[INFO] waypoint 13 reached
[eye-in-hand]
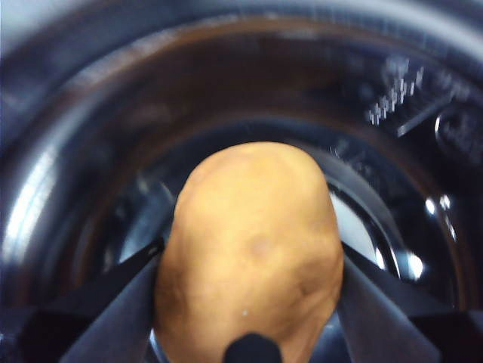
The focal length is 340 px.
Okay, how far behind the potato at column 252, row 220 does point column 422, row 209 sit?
Approximately 0.077 meters
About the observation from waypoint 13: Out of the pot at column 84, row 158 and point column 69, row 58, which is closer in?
Point column 69, row 58
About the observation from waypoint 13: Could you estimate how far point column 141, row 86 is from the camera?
Approximately 0.143 meters
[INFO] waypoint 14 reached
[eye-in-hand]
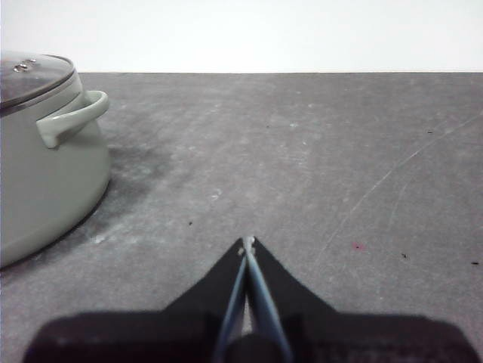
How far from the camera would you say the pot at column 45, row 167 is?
Approximately 0.279 meters
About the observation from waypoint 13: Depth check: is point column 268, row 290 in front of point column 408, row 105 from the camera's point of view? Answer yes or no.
Yes
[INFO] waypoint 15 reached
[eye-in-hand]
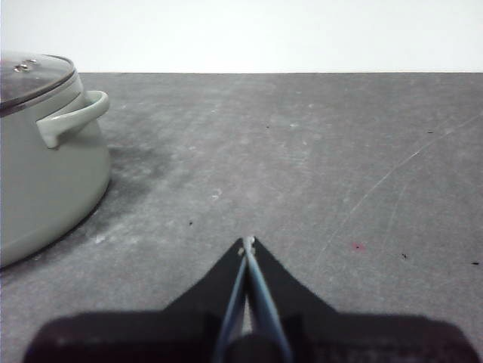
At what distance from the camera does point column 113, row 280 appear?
Approximately 0.283 meters
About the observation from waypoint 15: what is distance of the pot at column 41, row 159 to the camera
Approximately 0.275 meters
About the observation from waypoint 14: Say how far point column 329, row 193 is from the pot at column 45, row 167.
Approximately 0.265 meters
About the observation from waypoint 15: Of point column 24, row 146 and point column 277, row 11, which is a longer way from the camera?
Point column 277, row 11
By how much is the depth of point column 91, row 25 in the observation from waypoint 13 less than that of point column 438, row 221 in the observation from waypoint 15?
0.194 meters
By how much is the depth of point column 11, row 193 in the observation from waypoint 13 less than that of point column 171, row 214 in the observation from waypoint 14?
0.221 meters
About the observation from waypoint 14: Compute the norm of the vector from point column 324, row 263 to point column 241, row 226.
Approximately 0.086 meters
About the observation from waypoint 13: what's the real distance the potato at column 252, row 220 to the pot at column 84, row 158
Approximately 0.100 meters
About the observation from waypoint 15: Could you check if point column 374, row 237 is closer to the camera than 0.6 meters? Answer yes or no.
Yes
